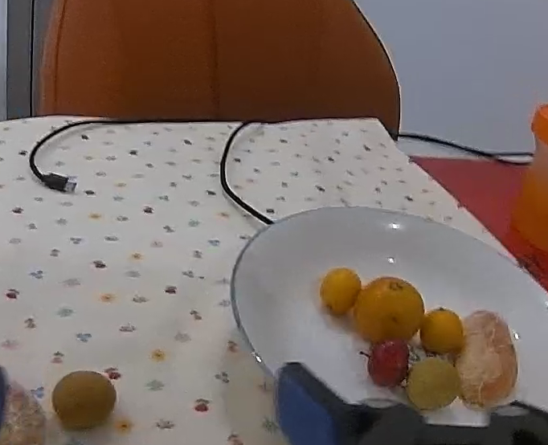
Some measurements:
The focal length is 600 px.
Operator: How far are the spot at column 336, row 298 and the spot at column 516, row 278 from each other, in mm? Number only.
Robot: 122
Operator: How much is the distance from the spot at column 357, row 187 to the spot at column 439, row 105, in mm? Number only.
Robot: 866
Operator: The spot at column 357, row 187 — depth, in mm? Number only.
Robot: 493
